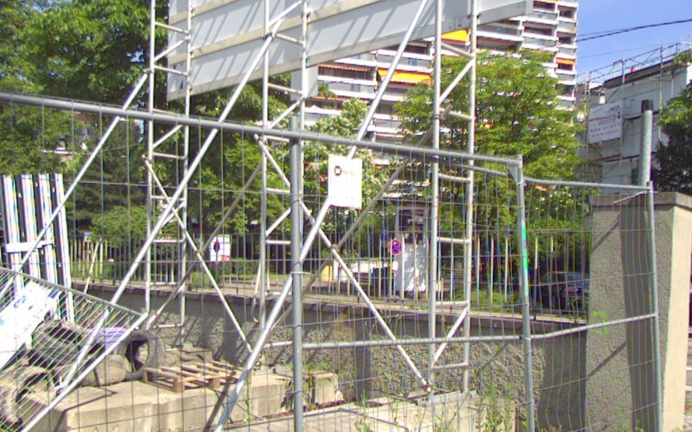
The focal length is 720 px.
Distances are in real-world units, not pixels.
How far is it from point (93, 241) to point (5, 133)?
12.9 meters

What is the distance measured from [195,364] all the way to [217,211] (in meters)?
33.2

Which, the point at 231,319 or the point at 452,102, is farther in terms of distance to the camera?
the point at 231,319

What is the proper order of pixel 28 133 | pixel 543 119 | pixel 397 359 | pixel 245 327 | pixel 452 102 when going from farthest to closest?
pixel 543 119 → pixel 28 133 → pixel 245 327 → pixel 397 359 → pixel 452 102

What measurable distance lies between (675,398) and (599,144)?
37.0 meters

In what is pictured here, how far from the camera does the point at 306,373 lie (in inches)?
265

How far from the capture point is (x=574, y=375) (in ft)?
19.3

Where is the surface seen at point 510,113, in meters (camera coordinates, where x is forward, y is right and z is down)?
(29.43, 6.32, -3.81)

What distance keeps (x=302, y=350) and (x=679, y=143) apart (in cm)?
2483

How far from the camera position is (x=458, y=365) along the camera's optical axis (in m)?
6.31

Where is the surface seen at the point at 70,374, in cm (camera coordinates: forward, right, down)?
(540, -215, 119)

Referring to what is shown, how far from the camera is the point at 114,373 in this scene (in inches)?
239

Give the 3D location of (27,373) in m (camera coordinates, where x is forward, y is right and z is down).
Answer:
(5.88, -2.72, 1.29)

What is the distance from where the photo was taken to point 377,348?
7176 millimetres

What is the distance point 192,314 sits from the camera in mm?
9198

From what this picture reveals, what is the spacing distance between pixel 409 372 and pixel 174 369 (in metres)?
2.20

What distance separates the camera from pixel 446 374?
6.63m

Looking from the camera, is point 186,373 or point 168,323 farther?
point 168,323

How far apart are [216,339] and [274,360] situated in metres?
1.06

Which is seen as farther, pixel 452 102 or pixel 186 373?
pixel 186 373

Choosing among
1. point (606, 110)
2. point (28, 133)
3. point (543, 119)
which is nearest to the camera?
point (28, 133)

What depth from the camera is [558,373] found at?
19.6 feet

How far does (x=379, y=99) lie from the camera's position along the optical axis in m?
5.38
